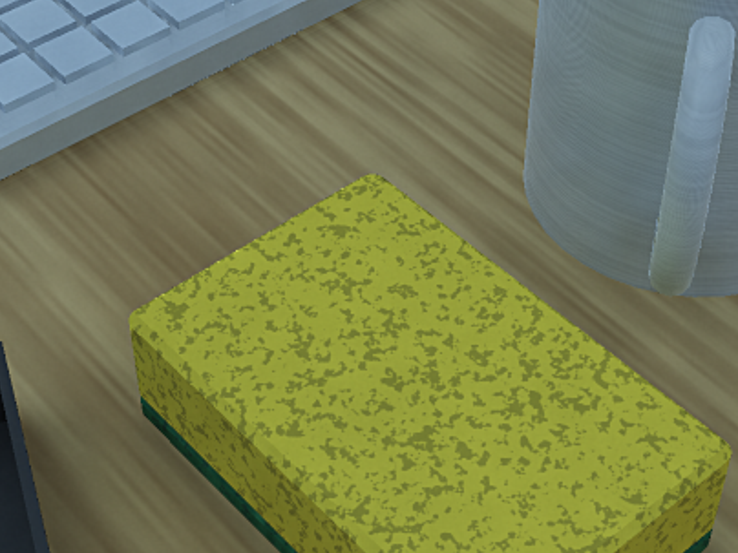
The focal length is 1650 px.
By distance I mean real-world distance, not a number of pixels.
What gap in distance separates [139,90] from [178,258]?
5.9cm

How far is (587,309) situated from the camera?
1.352 feet

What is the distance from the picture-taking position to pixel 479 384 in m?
0.35

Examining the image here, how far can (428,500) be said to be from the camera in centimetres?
32.9

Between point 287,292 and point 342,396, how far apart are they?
3.3cm

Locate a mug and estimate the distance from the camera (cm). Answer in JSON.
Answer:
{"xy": [713, 15], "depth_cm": 35.3}

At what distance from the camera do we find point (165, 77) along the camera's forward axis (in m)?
0.46

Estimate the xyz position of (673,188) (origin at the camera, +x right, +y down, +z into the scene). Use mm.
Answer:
(64, -18, 345)

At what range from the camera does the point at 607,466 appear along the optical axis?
0.34m

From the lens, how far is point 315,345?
1.174 ft

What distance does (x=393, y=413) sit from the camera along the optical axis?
1.132 feet

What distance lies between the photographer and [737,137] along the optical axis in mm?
377

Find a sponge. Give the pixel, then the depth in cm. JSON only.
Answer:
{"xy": [428, 437], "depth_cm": 34.1}

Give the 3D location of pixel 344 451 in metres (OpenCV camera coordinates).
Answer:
(-0.005, 0.036, 0.338)
